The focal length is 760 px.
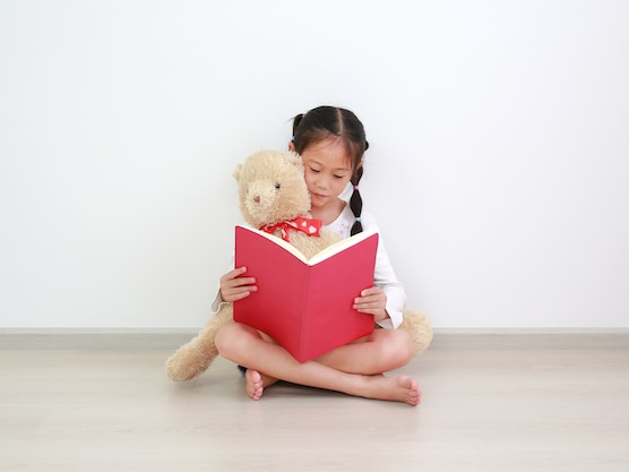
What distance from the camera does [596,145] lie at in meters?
2.00

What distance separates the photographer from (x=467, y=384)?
178cm

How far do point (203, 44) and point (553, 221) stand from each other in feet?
3.37

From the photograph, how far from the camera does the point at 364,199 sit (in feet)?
6.52

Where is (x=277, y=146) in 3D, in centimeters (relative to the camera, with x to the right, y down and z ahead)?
(-9, -23, 196)

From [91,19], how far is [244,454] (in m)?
1.15

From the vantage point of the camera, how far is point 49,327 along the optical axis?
2014 mm

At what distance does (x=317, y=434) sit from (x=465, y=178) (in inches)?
33.1

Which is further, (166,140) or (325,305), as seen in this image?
(166,140)

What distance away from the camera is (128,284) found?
2002 millimetres

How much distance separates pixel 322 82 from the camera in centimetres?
193

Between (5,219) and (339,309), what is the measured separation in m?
0.95

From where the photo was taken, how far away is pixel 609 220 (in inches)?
79.9

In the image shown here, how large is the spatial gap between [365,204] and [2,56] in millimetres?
986

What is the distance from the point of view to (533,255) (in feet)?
6.67

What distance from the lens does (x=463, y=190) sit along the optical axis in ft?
6.56

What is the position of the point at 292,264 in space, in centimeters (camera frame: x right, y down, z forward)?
(-4, 6, 150)

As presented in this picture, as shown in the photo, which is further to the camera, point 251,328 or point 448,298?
point 448,298

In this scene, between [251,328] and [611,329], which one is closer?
[251,328]

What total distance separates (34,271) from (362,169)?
0.89 meters

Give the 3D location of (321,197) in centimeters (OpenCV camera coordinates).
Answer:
(2, -9, 179)
